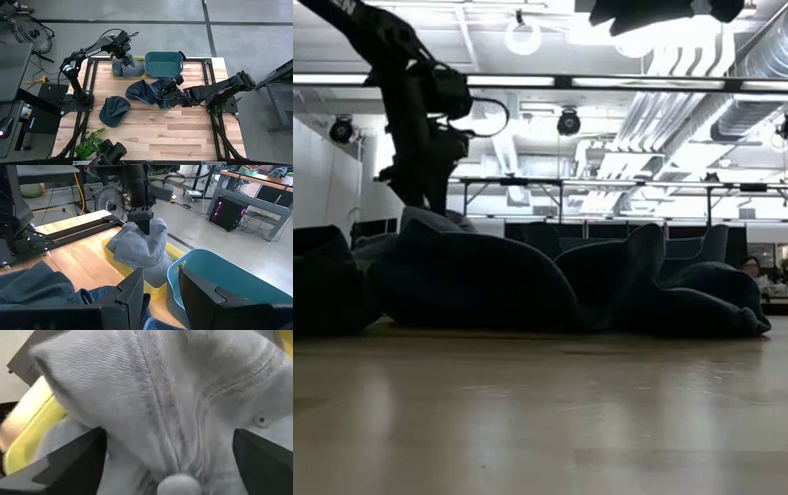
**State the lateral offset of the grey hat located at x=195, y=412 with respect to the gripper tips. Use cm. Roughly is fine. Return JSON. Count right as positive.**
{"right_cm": 1}

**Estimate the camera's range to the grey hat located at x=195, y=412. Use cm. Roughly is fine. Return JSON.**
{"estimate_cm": 11}

